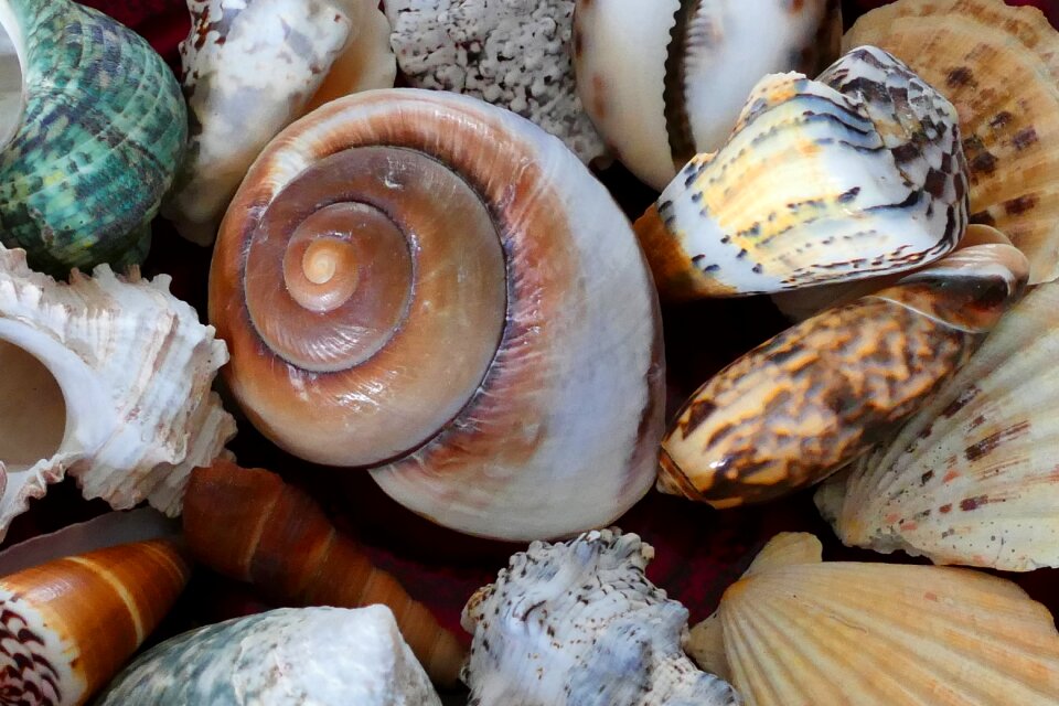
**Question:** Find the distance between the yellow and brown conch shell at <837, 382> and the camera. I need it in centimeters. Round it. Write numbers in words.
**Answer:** fifteen centimetres

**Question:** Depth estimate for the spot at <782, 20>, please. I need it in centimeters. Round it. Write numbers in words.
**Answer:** sixteen centimetres

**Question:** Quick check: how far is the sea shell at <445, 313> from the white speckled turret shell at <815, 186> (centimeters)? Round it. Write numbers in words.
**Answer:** four centimetres

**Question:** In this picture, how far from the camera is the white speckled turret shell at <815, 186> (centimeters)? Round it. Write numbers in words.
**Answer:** fifteen centimetres

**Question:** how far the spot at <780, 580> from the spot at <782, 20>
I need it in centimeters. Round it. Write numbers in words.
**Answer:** six centimetres

